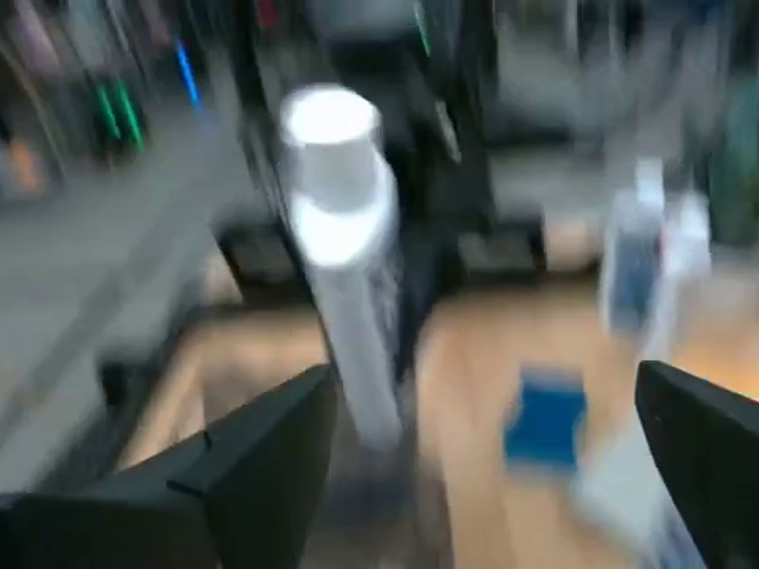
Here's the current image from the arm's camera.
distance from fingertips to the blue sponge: 41 cm
